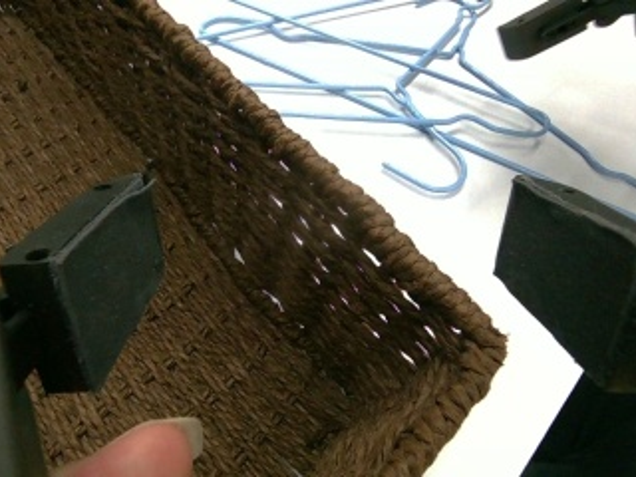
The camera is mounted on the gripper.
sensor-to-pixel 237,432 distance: 19.1 centimetres
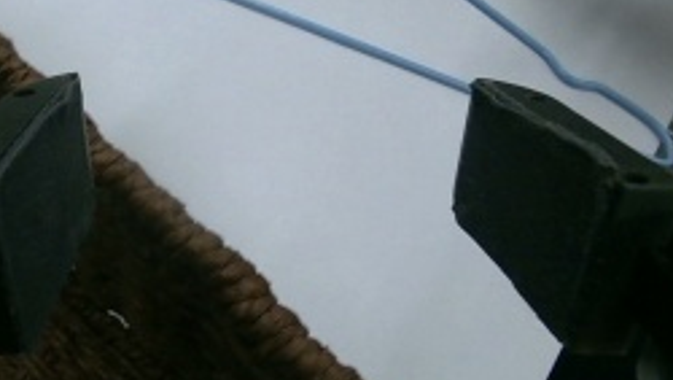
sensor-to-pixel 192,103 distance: 26.3 centimetres
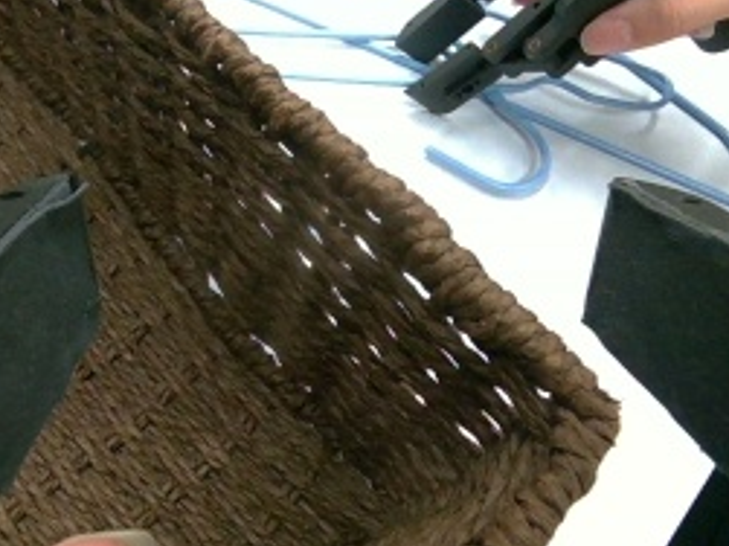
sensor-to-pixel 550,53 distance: 25.3 centimetres
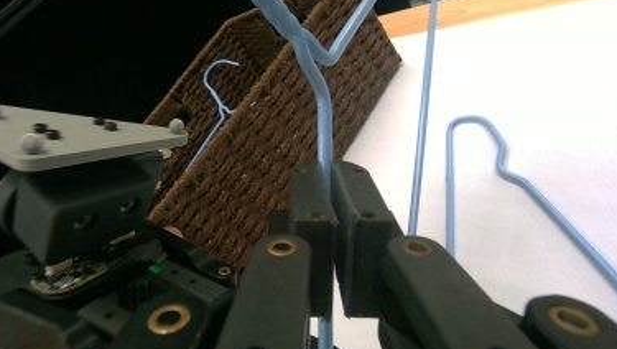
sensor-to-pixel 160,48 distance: 101.2 centimetres
